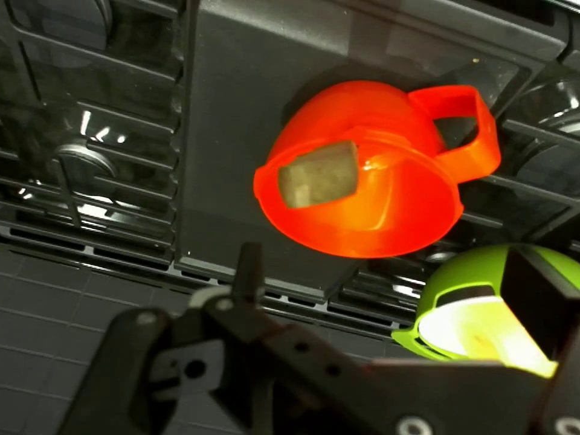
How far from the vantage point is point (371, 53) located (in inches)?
11.89

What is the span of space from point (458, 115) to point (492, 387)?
0.268 m

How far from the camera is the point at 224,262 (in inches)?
24.51

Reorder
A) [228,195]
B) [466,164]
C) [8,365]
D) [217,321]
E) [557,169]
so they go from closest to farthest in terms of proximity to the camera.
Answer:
[217,321], [466,164], [557,169], [228,195], [8,365]

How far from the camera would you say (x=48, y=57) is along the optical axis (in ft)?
1.170

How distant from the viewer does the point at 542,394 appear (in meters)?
0.076

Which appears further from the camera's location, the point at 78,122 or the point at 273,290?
the point at 273,290

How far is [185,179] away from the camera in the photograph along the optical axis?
459 mm

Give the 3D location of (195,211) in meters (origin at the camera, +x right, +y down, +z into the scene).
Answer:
(-0.108, -0.007, 0.512)

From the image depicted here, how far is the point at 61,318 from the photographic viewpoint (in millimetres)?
651

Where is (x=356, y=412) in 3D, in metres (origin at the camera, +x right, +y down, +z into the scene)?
(0.011, 0.032, 0.072)

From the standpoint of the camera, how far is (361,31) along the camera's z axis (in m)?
0.289

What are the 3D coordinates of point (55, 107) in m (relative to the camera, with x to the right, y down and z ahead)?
(-0.211, -0.099, 0.407)

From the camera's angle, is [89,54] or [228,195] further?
[228,195]

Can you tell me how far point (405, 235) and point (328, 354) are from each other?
28.6cm

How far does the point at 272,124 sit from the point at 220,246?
9.93 inches

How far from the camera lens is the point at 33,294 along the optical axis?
656 mm

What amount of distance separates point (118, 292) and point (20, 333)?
13.4 centimetres

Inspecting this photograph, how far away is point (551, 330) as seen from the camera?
12.9 centimetres

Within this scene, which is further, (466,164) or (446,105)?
(446,105)

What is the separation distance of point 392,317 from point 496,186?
0.336m

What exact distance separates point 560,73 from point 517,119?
0.044 m

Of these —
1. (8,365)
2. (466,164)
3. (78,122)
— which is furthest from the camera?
(8,365)
